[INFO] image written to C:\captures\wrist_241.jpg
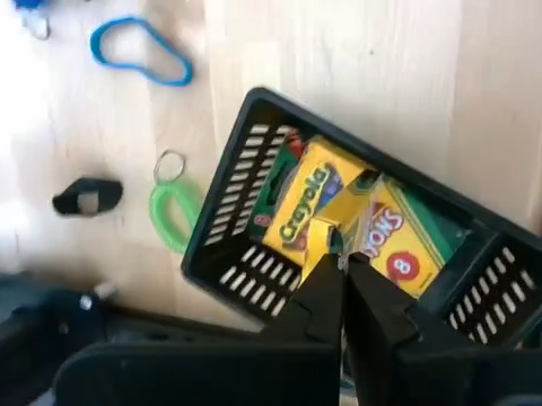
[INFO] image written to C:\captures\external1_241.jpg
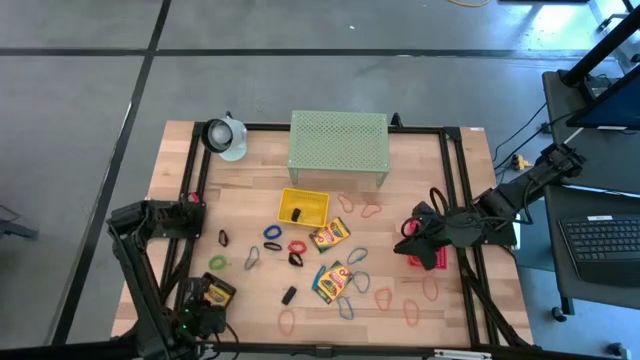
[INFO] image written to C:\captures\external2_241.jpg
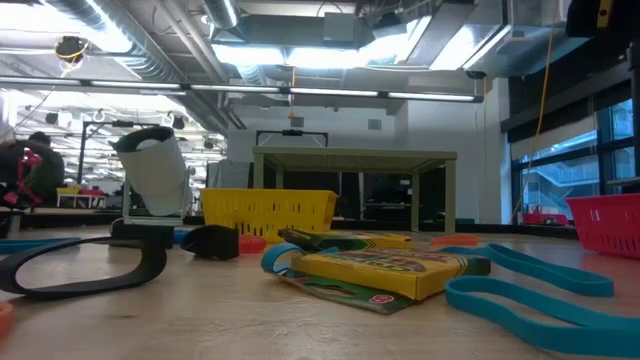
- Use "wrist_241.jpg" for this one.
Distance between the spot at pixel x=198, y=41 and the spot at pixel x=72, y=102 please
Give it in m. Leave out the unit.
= 0.111
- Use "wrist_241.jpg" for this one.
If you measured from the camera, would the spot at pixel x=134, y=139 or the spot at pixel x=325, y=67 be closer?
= spot at pixel x=325, y=67
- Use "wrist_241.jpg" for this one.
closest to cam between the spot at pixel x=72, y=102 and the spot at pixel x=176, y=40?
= spot at pixel x=176, y=40
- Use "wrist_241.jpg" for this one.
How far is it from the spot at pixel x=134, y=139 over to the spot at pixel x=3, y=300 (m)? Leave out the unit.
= 0.184
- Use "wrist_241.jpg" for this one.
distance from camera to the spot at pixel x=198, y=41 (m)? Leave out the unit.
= 0.223
